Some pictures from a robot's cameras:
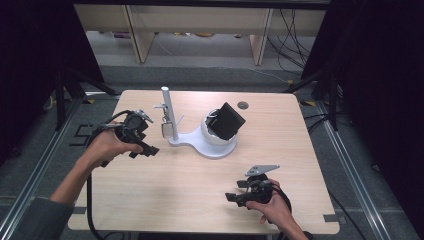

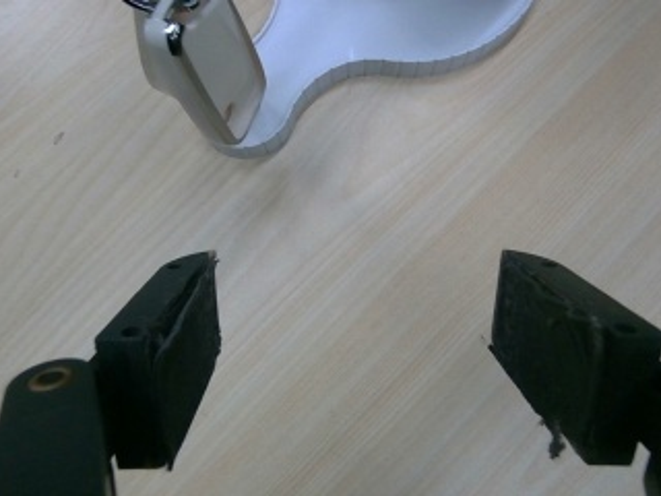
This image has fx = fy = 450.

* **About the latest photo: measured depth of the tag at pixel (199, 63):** 15.1 centimeters
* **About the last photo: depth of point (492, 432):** 24.1 centimeters
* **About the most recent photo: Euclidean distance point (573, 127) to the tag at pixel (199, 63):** 22.3 centimeters
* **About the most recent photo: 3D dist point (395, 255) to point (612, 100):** 16.2 centimeters
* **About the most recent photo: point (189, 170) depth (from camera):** 26.9 centimeters
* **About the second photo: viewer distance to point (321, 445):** 24.1 centimeters
